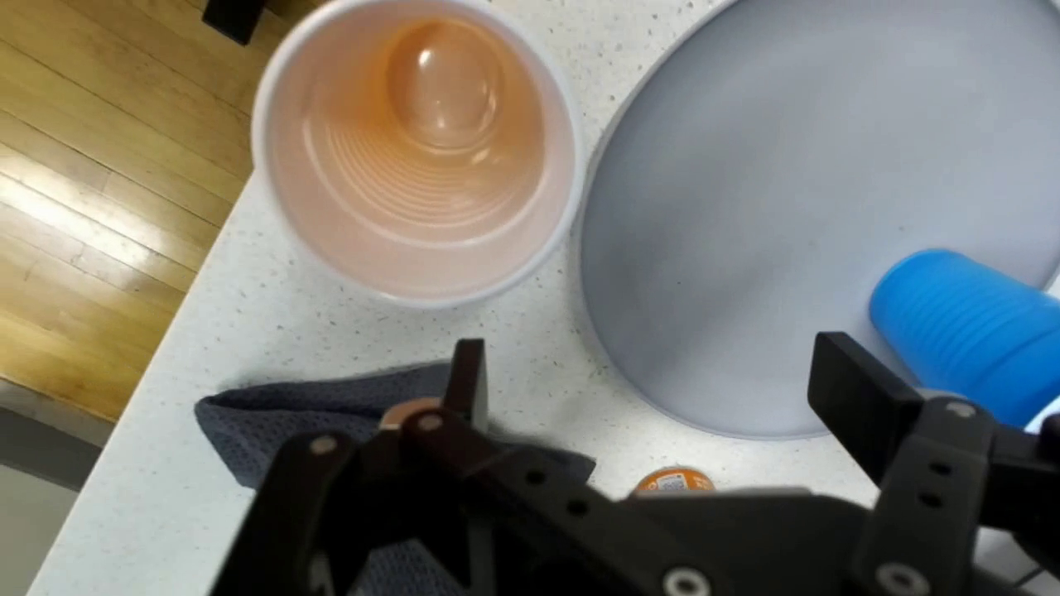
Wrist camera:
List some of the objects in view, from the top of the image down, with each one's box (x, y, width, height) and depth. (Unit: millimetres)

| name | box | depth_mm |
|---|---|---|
| gray round plate | [579, 0, 481, 438] | 309 |
| blue plastic cup | [870, 250, 190, 177] | 280 |
| dark gray cloth | [195, 363, 400, 233] | 297 |

